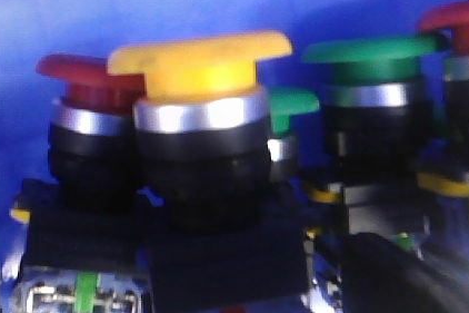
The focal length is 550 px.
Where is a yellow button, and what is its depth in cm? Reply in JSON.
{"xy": [208, 68], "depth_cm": 11.8}
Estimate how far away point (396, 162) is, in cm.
14.7
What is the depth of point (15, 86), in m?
0.162
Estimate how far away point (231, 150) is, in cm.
11.7
